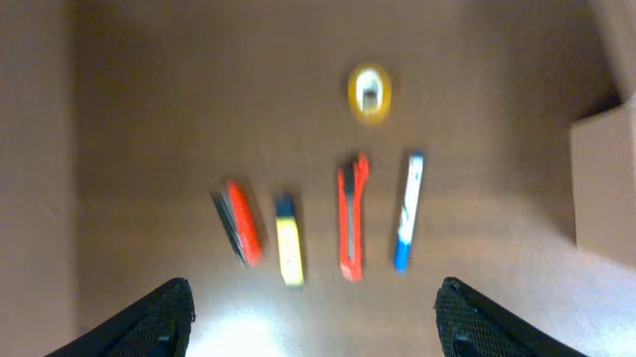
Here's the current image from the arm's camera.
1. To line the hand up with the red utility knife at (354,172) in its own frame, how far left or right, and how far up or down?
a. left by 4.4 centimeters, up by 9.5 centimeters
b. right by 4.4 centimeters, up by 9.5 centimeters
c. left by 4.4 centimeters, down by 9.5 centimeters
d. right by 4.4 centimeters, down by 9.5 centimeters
d. right by 4.4 centimeters, down by 9.5 centimeters
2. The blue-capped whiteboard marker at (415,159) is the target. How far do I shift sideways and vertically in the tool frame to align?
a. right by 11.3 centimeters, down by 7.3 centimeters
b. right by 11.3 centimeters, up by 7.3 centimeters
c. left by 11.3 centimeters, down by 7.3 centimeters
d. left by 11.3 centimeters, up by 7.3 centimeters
a. right by 11.3 centimeters, down by 7.3 centimeters
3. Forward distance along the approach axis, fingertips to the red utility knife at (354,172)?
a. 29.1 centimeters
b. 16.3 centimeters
a. 29.1 centimeters
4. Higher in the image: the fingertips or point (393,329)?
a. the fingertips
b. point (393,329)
a. the fingertips
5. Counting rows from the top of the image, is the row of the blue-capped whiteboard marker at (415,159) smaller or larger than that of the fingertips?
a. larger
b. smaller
b. smaller
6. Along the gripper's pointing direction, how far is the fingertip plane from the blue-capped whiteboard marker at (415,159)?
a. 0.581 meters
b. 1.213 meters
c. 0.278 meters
c. 0.278 meters
